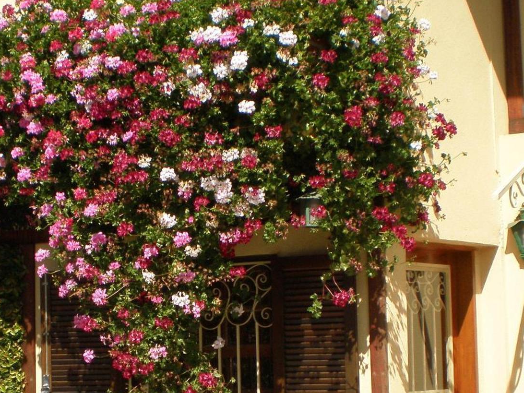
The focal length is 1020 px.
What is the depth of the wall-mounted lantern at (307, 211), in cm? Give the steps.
Edge pixels: (308, 195), (314, 227)
Physical size ≈ 19.5 cm
Size in the image = sqrt((314 - 308)^2 + (227 - 195)^2) = 33 px
Depth = focal length * physical size / size in the image = 1020 * 19.5 / 33 = 602.7 cm
